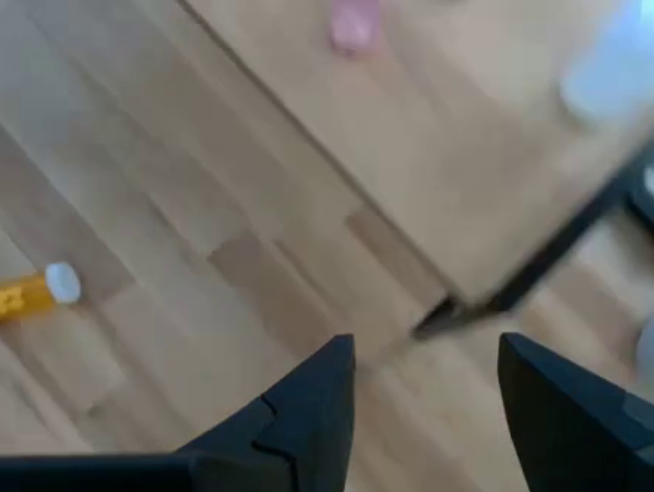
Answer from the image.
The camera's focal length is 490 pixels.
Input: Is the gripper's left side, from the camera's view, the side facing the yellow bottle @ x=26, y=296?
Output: Yes.
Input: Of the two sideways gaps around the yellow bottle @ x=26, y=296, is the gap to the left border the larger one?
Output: No.
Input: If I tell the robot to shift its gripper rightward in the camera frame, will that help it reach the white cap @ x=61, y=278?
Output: No.
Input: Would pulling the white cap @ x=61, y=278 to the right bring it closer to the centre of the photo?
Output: Yes.
